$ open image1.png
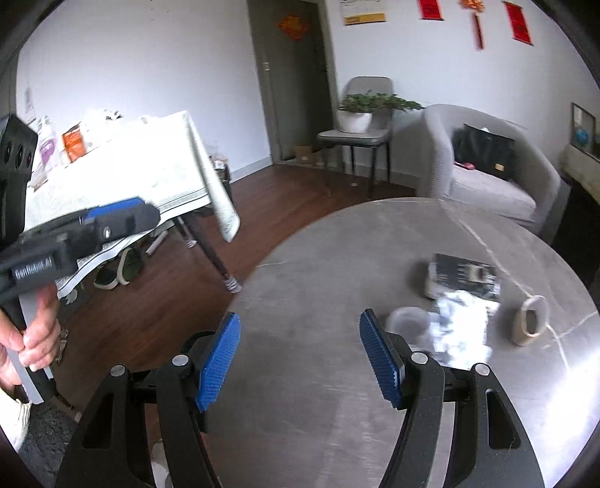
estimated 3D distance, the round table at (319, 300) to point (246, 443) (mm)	136
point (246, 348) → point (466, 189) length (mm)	973
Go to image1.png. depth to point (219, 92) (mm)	1578
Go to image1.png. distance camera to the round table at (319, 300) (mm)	204
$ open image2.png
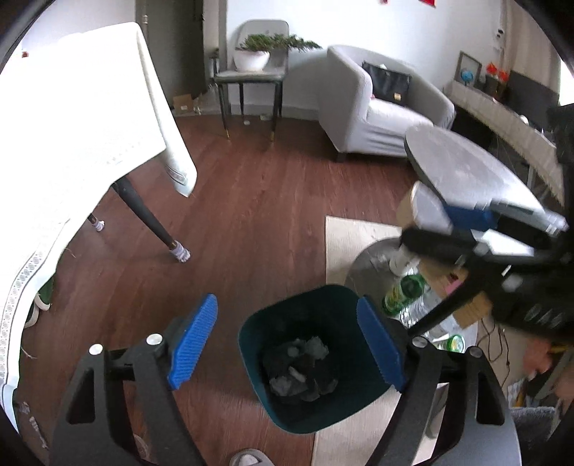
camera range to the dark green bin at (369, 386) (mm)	318
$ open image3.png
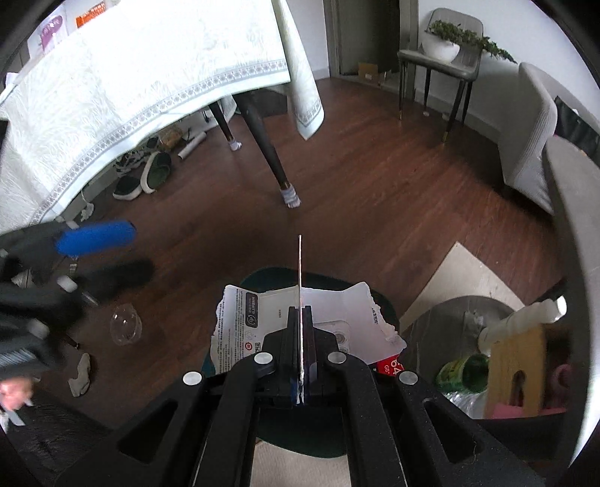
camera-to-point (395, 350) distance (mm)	101
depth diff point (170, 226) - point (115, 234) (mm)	685
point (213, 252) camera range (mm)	708
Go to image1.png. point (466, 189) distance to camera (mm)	733
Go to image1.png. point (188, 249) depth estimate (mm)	1256
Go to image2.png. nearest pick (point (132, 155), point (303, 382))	point (132, 155)
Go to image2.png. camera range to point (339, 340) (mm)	477
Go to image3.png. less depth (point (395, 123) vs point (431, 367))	point (431, 367)
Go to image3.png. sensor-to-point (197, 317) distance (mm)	590
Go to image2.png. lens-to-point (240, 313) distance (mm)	617
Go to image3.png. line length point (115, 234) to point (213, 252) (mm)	614
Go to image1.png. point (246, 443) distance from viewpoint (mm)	111
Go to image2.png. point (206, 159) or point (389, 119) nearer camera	point (389, 119)
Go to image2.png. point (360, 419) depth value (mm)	415
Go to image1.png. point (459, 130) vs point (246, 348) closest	point (246, 348)
